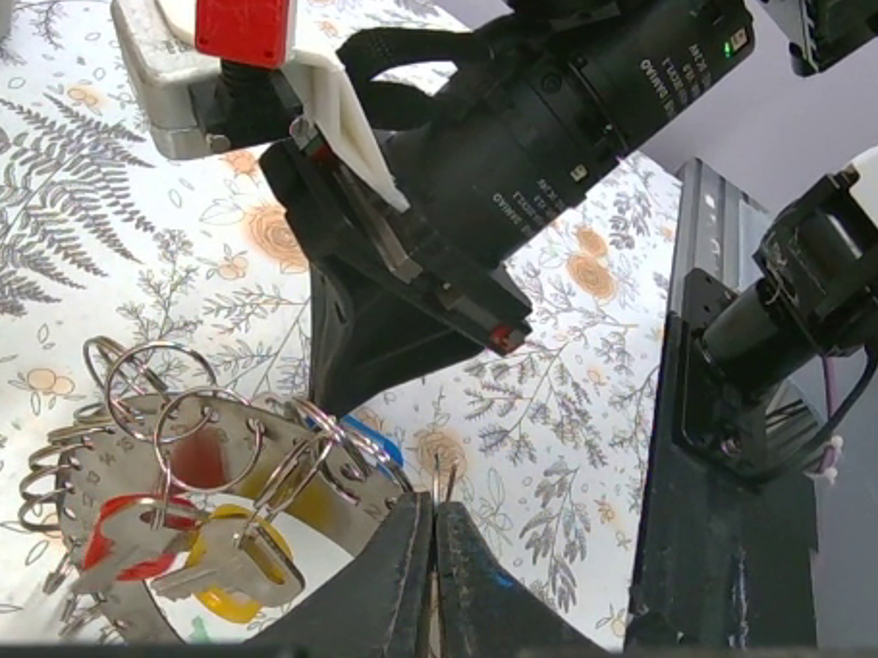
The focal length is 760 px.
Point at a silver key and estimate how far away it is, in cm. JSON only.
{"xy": [136, 541], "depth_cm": 16.7}
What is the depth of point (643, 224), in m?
0.603
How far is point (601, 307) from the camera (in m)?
0.501
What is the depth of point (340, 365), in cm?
28.6
